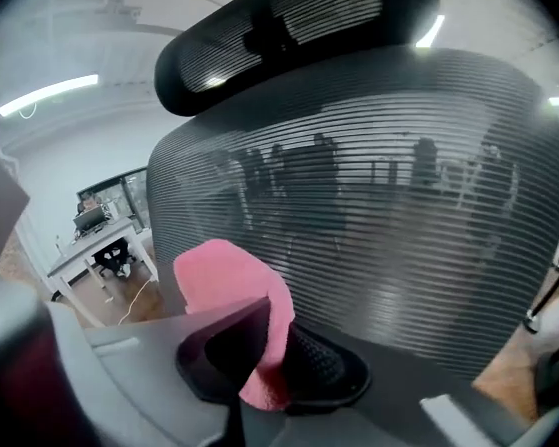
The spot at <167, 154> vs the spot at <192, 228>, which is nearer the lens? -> It's the spot at <192, 228>.
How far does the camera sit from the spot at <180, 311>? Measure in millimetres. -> It's about 201 millimeters away.
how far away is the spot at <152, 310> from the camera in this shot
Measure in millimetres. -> The camera is 981 millimeters from the spot at <152, 310>.
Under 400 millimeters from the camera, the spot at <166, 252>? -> Yes
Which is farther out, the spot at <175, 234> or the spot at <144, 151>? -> The farther one is the spot at <144, 151>.
